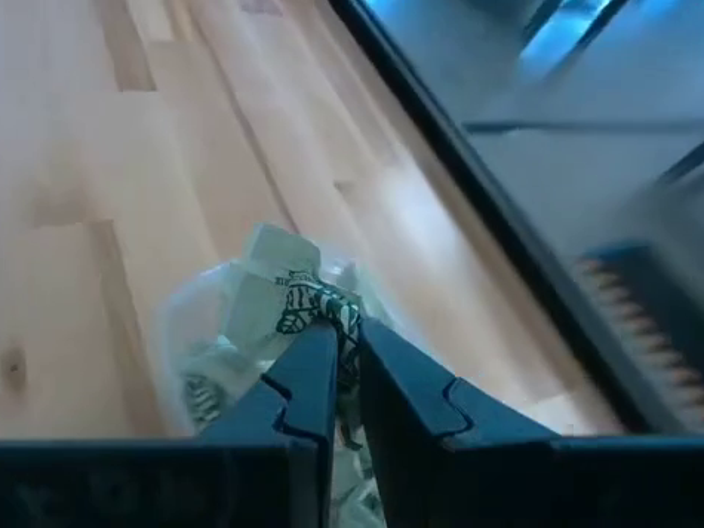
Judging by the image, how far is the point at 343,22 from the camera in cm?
43.7

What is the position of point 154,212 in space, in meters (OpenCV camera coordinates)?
(-0.100, -0.026, 0.236)

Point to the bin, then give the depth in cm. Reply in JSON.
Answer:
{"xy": [227, 368], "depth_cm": 12.5}

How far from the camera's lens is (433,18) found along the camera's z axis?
2.656 metres

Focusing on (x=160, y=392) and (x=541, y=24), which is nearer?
(x=160, y=392)

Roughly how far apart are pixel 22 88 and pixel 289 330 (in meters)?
0.233

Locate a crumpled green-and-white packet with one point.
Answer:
(313,312)

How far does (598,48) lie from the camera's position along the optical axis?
314.6 cm

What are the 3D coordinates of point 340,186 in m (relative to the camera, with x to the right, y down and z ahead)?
(-0.008, -0.049, 0.302)

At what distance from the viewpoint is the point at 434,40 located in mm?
2493

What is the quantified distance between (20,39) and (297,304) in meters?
0.272

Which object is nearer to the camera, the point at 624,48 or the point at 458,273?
the point at 458,273

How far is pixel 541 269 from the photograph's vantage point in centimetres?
30.6

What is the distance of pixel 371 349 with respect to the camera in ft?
0.293

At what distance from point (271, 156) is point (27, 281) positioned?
6.05 inches

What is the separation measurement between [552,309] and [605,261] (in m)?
1.793

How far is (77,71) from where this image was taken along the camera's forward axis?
10.68 inches

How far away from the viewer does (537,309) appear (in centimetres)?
30.6

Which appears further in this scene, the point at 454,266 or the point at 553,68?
the point at 553,68
